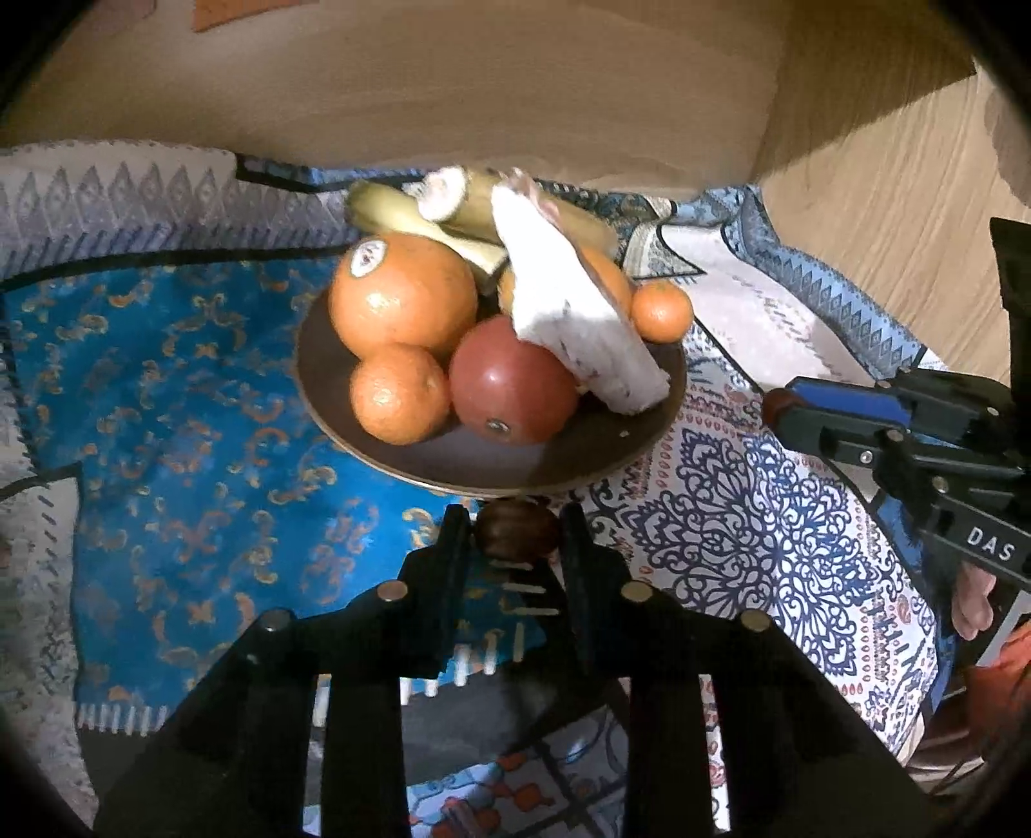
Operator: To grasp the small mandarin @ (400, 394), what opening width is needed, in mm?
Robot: 35 mm
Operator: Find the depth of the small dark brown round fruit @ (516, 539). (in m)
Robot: 0.115 m
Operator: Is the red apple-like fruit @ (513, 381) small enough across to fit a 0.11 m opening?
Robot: yes
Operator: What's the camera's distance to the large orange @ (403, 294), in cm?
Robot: 14.0 cm
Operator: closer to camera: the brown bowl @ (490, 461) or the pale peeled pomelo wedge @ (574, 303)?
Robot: the pale peeled pomelo wedge
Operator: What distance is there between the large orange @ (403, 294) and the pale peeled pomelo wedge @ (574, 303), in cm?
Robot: 6.5 cm
